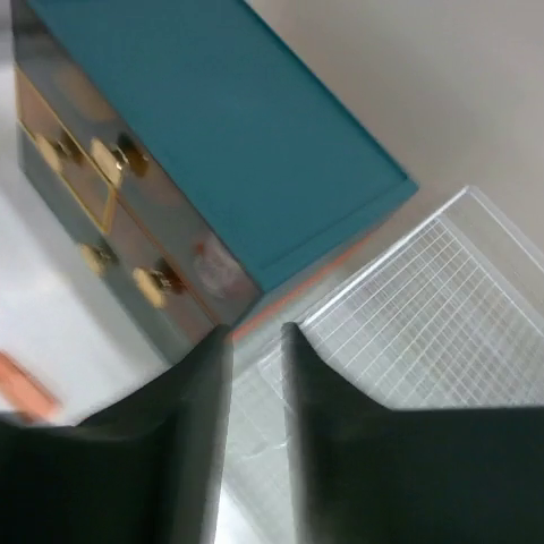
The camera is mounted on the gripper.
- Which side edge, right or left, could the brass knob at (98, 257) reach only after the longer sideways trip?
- Right
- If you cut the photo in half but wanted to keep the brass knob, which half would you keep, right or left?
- Left
